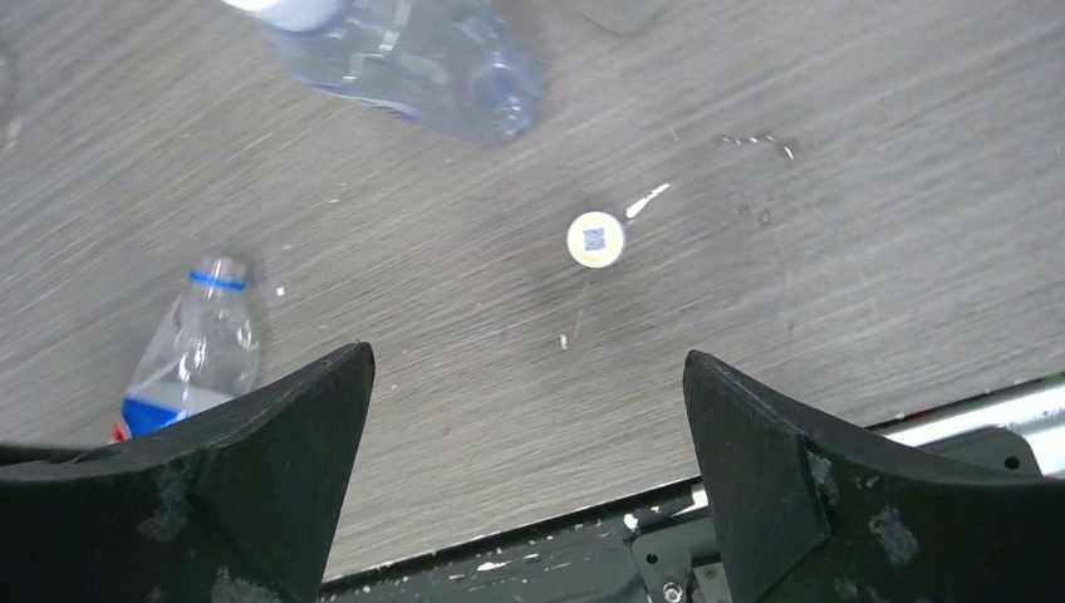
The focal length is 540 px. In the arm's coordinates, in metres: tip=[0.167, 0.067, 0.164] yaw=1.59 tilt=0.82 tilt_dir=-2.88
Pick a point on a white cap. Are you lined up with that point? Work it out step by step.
White cap: at (597, 231)
Where the gripper would land, going straight down: (603, 307)
Offset right in the picture ≈ -0.002 m
Offset up in the picture ≈ 0.042 m
Picture right, in the arm's axes = (cos(yaw), sin(yaw)) = (cos(1.59), sin(1.59)) = (-0.019, 1.000)
Picture up, in the arm's axes = (-sin(yaw), cos(yaw)) = (-1.000, -0.019)
Move = offset right * picture right + offset up * picture up = -0.002 * (-0.019, 1.000) + 0.042 * (-1.000, -0.019) = (-0.042, -0.003) m
Goal = tip + move = (0.167, 0.067) + (-0.042, -0.003) = (0.125, 0.064) m
Length of the move = sqrt((-0.042)^2 + (-0.003)^2) = 0.042 m
Lined up (within 0.02 m)? 0.042 >= 0.02, so no
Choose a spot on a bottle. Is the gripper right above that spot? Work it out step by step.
Bottle: at (197, 367)
Where the gripper would land, going straight down: (603, 307)
Offset right in the picture ≈ -0.276 m
Offset up in the picture ≈ -0.048 m
Picture right, in the arm's axes = (cos(yaw), sin(yaw)) = (cos(1.59), sin(1.59)) = (-0.019, 1.000)
Picture up, in the arm's axes = (-sin(yaw), cos(yaw)) = (-1.000, -0.019)
Move = offset right * picture right + offset up * picture up = -0.276 * (-0.019, 1.000) + (-0.048) * (-1.000, -0.019) = (0.053, -0.275) m
Goal = tip + move = (0.167, 0.067) + (0.053, -0.275) = (0.220, -0.208) m
Length of the move = sqrt(0.053^2 + (-0.275)^2) = 0.280 m
Lined up (within 0.02 m)? 0.280 >= 0.02, so no
